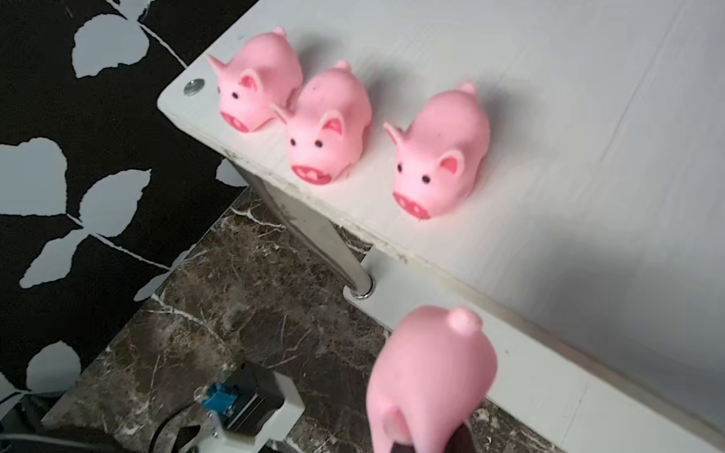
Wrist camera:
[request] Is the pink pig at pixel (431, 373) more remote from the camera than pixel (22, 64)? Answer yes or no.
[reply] No.
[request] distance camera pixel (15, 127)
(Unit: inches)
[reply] Approx. 20.9 in.
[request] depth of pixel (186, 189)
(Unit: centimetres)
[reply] Approx. 70.5 cm.
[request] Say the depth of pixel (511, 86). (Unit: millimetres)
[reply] Approx. 172 mm.
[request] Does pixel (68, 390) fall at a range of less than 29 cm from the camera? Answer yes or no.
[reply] No.
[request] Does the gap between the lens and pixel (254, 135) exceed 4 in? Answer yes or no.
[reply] Yes.
